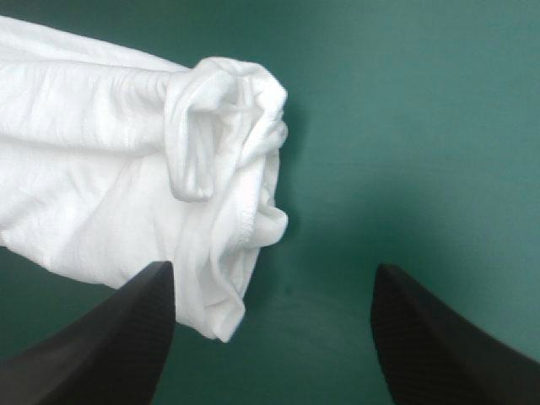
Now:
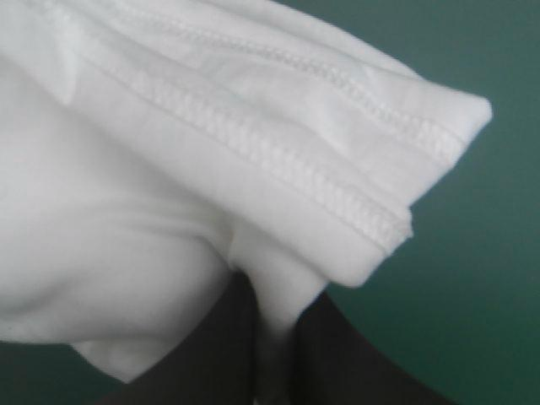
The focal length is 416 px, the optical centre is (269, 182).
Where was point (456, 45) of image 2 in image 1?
out of view
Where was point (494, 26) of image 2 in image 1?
out of view
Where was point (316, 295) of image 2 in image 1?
on the gripper
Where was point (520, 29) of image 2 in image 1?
out of view
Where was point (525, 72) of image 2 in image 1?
out of view
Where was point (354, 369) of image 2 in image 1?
on the gripper
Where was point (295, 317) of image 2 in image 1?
on the gripper
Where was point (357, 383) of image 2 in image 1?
on the gripper
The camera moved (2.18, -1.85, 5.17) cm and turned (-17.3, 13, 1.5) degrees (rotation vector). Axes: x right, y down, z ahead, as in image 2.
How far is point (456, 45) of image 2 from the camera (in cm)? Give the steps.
In image 1: out of view, so can't triangulate
Depth ≈ 14.1 cm
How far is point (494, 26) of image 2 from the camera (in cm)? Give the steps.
In image 1: out of view, so can't triangulate
Depth ≈ 13.9 cm
